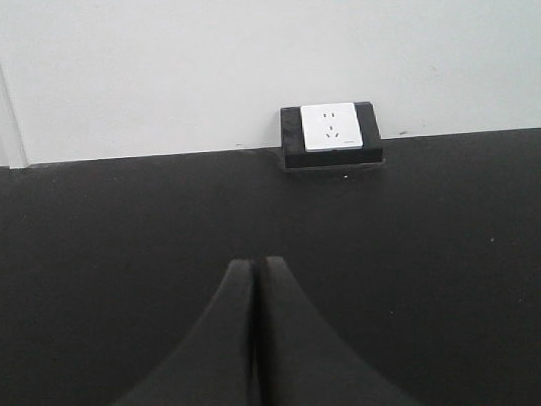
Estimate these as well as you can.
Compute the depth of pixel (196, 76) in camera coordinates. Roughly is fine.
approx. 76 cm

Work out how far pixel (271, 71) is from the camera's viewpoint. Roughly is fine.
approx. 77 cm

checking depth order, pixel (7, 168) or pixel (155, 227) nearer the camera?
pixel (155, 227)

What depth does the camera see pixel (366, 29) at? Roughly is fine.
approx. 74 cm

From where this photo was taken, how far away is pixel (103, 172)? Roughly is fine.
approx. 77 cm

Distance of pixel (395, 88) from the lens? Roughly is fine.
approx. 79 cm

